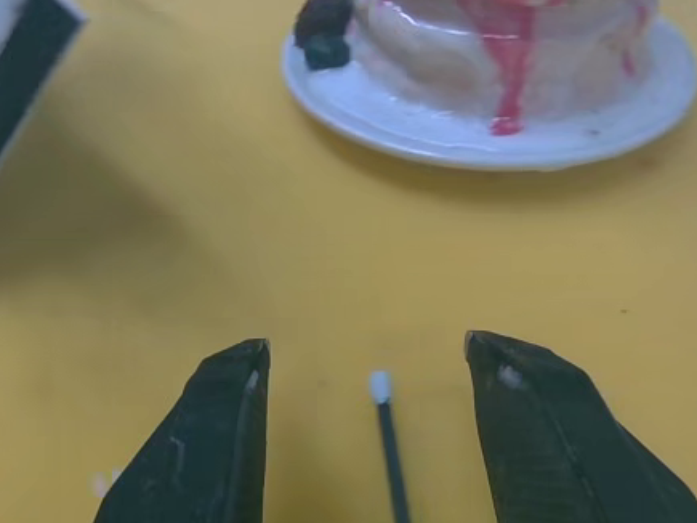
Relative to the camera, the matches at (396, 472) sit at a depth of 10.9cm.
From point (189, 445) to point (354, 138) it is 11.2cm.
The scene depth at point (503, 12) is 14.8cm.
